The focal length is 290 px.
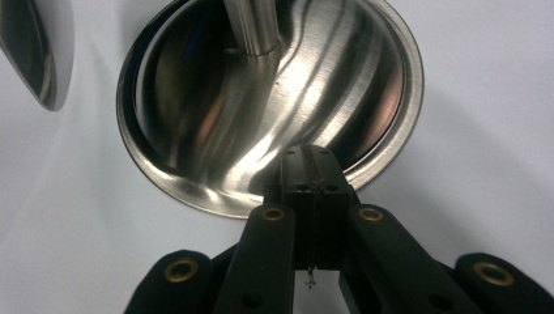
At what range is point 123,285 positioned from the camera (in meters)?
0.110

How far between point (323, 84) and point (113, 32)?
129 mm

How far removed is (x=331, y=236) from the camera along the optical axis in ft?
0.251

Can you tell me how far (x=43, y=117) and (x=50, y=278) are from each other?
0.082m

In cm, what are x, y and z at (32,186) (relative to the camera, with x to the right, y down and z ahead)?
(-11.4, 1.4, 13.1)

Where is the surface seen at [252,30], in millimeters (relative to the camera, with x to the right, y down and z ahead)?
(-10, -52, 117)

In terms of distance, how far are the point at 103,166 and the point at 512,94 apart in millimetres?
187

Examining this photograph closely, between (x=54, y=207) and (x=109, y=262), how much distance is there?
3.9cm

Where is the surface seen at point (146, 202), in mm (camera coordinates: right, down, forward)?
(-56, 20, 122)

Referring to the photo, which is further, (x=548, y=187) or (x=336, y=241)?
(x=548, y=187)

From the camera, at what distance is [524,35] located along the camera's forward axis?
135mm

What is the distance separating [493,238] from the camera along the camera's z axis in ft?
0.338

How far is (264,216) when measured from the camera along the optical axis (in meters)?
0.069

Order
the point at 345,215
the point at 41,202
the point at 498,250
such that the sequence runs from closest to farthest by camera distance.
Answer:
1. the point at 345,215
2. the point at 498,250
3. the point at 41,202

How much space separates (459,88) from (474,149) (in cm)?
3.1

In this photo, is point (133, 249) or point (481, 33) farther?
point (481, 33)

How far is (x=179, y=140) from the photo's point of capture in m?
0.127

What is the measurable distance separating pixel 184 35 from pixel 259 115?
0.064m

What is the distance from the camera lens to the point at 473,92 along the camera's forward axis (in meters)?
0.127

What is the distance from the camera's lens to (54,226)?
0.122m

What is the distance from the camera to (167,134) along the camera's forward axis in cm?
12.9

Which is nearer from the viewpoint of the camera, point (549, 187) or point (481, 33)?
point (549, 187)

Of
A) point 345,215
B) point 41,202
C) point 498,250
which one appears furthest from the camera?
point 41,202
